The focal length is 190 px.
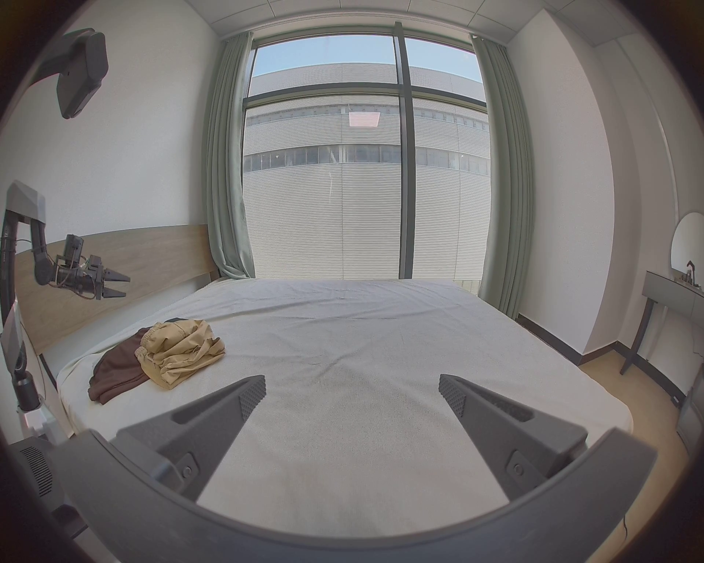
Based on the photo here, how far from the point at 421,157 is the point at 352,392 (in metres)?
1.629

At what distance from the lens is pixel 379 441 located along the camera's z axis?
0.981ft

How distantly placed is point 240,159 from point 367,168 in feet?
3.492

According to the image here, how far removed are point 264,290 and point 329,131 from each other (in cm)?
137.5

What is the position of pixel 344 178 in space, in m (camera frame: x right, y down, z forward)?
(-0.057, -0.846, 1.441)

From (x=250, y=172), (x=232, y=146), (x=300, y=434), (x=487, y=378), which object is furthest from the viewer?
(x=250, y=172)

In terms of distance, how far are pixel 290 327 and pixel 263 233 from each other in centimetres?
110.7

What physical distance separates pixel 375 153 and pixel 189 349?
172.8cm

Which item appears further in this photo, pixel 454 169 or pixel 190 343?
pixel 454 169

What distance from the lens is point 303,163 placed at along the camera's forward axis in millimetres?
1394

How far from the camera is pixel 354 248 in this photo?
158.5 centimetres

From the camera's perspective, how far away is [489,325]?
71.2 centimetres

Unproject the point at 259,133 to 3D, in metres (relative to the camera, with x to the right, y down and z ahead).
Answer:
(-0.806, -1.300, 1.301)

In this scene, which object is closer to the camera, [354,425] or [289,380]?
[354,425]

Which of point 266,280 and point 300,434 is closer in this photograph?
point 300,434

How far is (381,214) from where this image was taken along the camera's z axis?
1.522 m

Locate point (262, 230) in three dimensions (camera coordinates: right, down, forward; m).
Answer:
(-0.765, -0.447, 1.513)

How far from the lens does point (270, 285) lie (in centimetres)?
131.3

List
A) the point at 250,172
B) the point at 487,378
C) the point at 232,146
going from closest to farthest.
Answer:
1. the point at 487,378
2. the point at 232,146
3. the point at 250,172

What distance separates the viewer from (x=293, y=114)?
1276 mm

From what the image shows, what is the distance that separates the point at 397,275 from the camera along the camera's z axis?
1.643 meters

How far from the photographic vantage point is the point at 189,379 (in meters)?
0.409

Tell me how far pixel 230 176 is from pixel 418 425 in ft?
5.928
